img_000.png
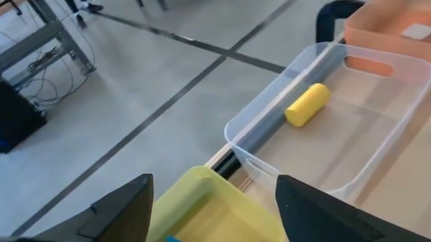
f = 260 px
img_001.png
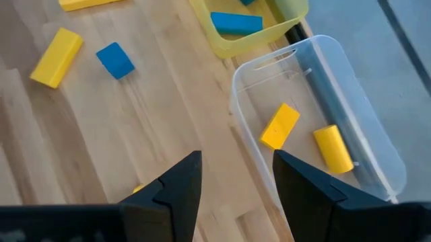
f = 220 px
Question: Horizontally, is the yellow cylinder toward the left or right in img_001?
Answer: Right.

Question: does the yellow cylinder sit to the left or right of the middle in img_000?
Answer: Right.

